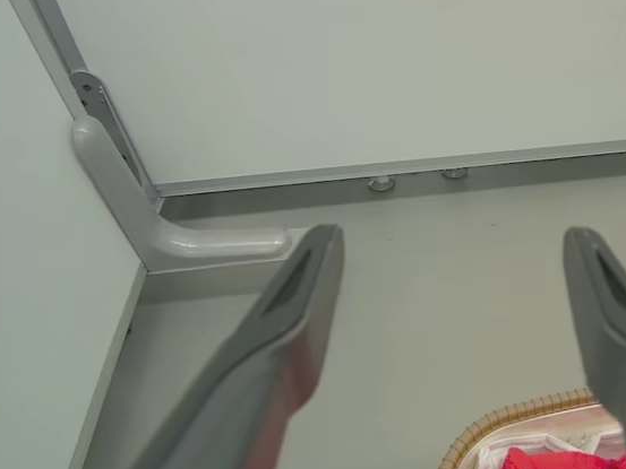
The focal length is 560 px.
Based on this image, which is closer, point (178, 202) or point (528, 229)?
point (528, 229)

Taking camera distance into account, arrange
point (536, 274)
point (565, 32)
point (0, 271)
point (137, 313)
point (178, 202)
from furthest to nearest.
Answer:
1. point (178, 202)
2. point (137, 313)
3. point (536, 274)
4. point (565, 32)
5. point (0, 271)

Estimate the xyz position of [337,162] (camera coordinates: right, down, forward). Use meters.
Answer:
(0.034, -0.092, 0.698)

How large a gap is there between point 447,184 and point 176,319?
1.282 feet

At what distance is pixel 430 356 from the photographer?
0.58 m

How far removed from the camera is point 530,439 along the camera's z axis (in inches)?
14.72

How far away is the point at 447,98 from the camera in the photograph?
2.058ft

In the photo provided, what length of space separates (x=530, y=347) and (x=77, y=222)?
450 millimetres

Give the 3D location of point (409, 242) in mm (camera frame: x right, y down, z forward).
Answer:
(125, 10, 703)

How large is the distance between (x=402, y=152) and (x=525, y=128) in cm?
15.8

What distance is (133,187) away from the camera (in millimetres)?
582

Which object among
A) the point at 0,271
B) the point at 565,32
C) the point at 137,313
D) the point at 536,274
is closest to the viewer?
the point at 0,271

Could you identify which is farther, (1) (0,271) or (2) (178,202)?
(2) (178,202)

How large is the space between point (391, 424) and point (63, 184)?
1.181 ft

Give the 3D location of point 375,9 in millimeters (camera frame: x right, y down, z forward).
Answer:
(64, -233, 561)

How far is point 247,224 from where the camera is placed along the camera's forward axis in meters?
0.78

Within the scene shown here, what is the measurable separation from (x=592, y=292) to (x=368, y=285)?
586 millimetres

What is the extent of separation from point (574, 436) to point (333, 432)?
24.1 centimetres

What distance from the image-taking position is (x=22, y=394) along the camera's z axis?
439mm

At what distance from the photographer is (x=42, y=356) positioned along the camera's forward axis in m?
0.47

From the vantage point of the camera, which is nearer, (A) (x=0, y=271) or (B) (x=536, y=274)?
(A) (x=0, y=271)

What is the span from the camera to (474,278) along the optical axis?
0.64 meters

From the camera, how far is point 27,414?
0.44 meters
